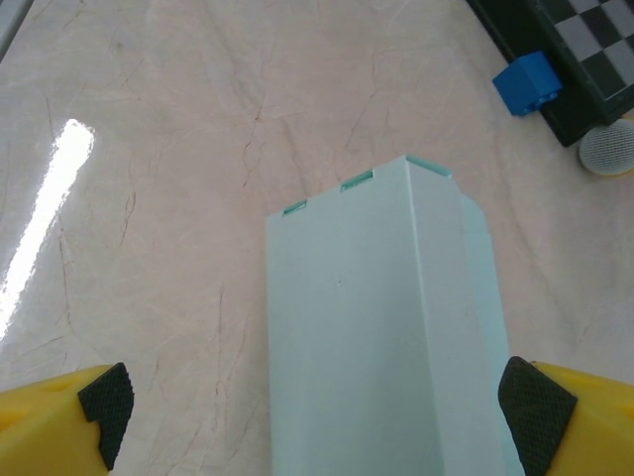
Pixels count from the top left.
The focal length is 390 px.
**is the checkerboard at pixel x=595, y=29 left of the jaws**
no

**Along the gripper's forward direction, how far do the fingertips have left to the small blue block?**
roughly 28.5cm

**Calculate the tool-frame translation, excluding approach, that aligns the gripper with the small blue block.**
right by 18.1cm; up by 4.6cm

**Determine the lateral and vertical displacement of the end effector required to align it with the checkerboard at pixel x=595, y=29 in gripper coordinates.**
right by 25.9cm; up by 8.9cm

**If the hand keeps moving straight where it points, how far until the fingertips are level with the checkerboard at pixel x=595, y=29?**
roughly 34.0cm

